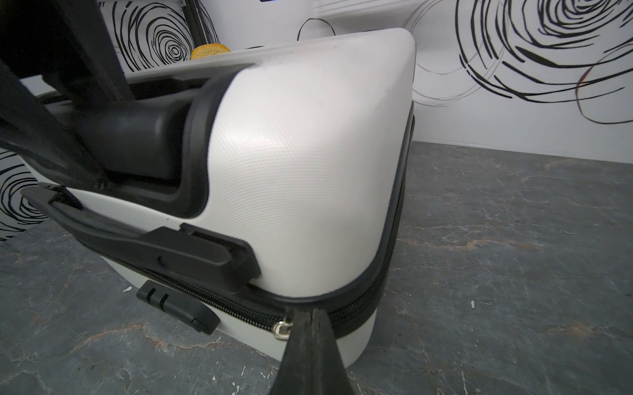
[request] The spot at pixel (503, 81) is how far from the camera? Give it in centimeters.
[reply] Its depth is about 42 cm.
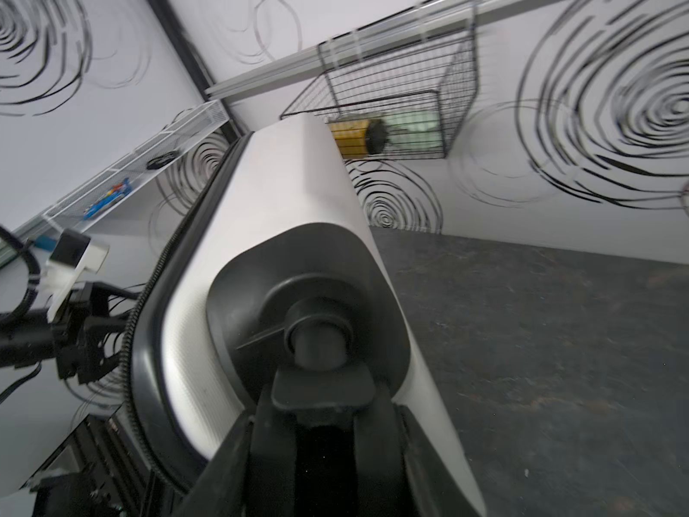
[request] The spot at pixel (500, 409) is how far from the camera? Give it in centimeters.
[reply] Its depth is about 44 cm.
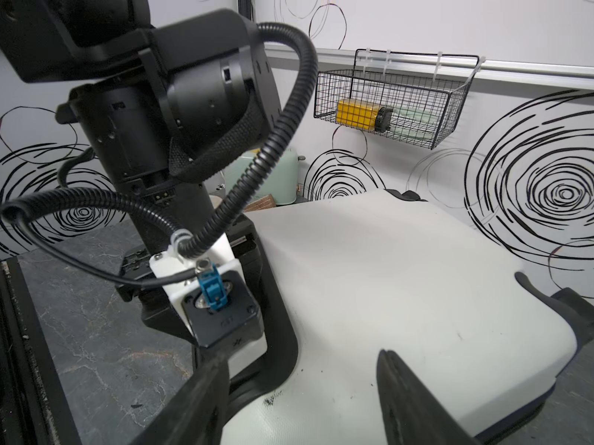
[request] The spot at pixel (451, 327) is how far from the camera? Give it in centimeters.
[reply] Its depth is about 22 cm.
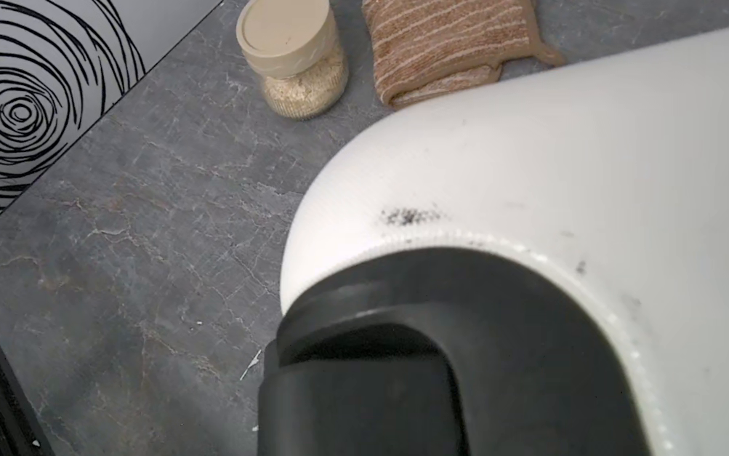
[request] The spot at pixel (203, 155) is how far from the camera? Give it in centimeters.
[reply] Its depth is about 46 cm.
